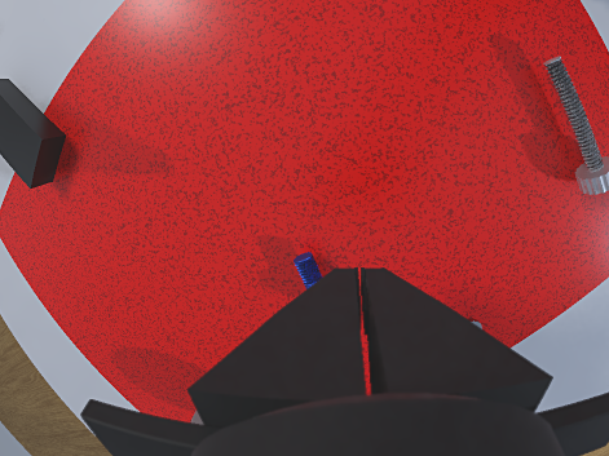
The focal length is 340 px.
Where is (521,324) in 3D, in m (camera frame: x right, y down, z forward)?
(0.151, 0.069, 0.194)

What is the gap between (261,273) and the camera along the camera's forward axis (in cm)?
21.0

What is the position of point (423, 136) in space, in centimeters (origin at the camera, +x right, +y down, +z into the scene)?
(6.3, -5.0, 16.9)

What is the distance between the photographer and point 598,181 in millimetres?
133

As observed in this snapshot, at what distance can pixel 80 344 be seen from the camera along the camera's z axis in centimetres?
27.2

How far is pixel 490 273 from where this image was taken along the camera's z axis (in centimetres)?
18.7

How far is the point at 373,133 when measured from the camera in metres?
0.173

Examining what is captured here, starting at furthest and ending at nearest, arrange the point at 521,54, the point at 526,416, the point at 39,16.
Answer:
the point at 39,16 → the point at 521,54 → the point at 526,416

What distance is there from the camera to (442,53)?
0.500 feet

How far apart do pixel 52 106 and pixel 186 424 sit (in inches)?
10.20

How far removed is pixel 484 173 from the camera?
16.9cm

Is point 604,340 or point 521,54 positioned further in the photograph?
point 604,340

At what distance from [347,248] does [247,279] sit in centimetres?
6.8

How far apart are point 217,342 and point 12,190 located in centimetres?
24.0

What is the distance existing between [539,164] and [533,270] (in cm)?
7.0

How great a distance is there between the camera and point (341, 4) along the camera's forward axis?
0.502 ft

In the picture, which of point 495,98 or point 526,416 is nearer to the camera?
point 526,416

